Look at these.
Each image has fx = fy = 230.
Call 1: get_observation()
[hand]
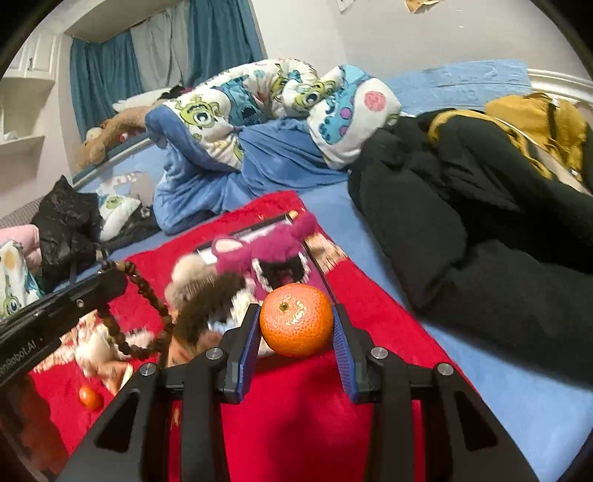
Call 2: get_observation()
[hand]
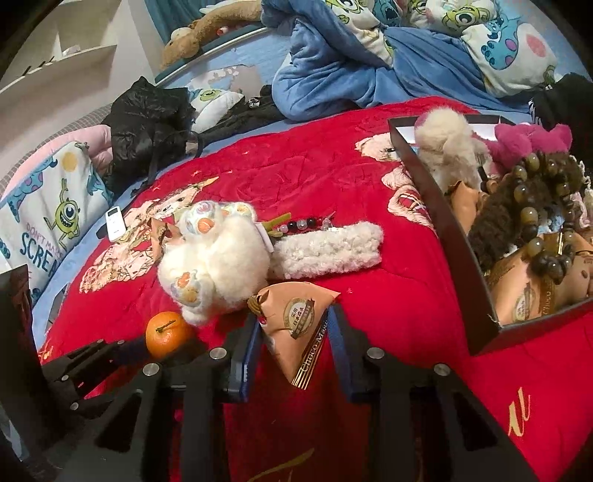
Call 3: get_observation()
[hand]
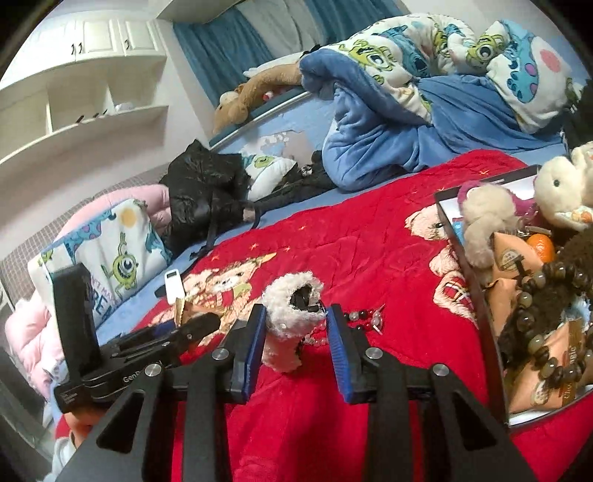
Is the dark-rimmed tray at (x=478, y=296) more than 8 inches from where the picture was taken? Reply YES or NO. NO
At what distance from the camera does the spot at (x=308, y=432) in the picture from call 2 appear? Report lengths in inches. about 3.5 inches
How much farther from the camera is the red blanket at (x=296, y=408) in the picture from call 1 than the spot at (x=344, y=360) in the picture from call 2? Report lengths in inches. 3.6 inches
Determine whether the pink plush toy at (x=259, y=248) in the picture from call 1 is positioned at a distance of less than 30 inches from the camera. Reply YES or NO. YES
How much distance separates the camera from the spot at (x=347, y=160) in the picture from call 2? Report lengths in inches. about 11.8 inches
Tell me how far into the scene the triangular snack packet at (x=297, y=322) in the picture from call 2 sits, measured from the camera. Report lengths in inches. about 4.3 inches
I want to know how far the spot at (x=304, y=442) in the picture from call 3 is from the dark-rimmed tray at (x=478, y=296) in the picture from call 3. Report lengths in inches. about 6.5 inches
